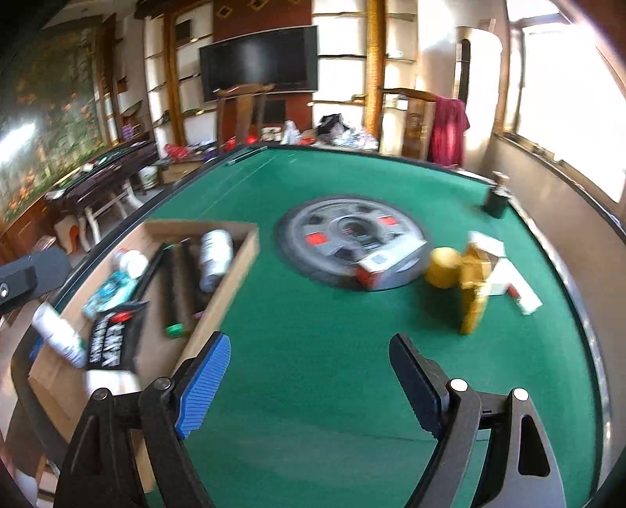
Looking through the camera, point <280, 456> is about 14 cm away.
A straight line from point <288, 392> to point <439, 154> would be 129 cm long.
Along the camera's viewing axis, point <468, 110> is 121 cm out.
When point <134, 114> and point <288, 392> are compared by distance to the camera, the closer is point <288, 392>.
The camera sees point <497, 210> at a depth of 39 cm.
